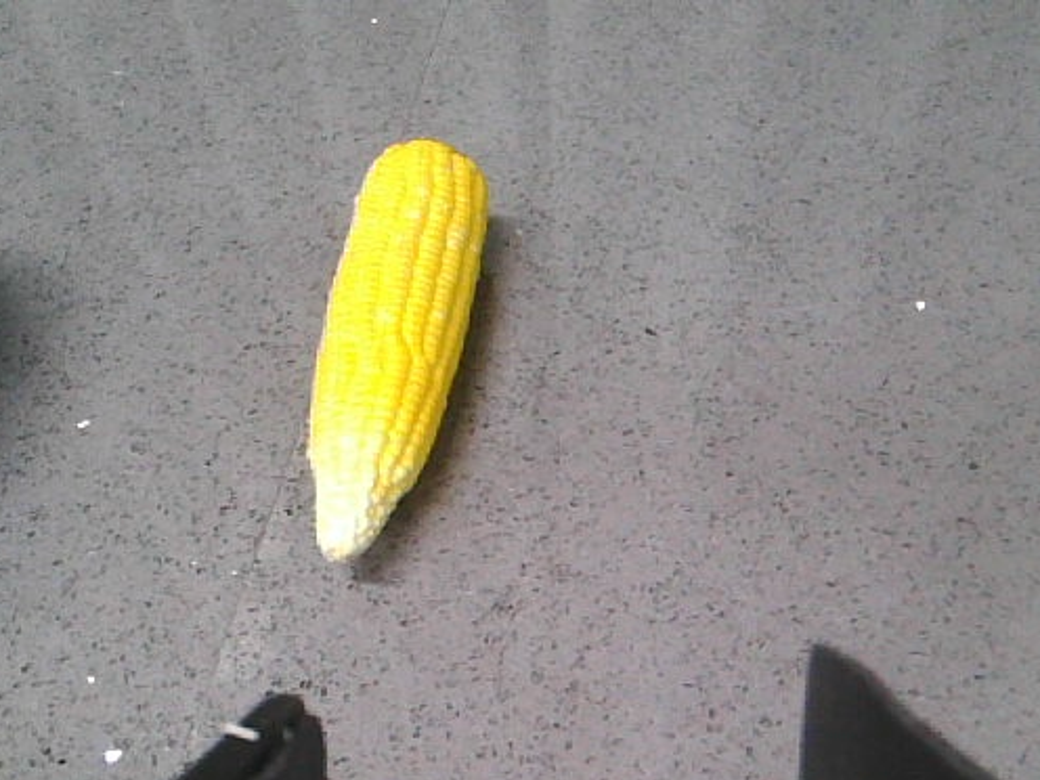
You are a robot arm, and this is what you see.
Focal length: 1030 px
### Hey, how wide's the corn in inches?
1.8

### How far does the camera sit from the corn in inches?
13.7

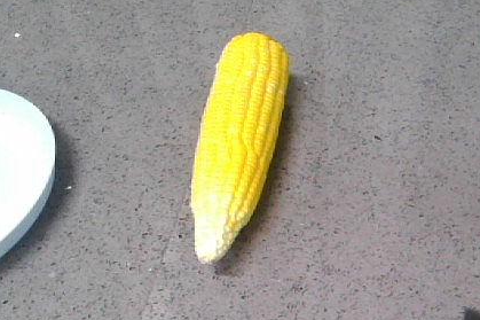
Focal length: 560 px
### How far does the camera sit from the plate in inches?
15.6

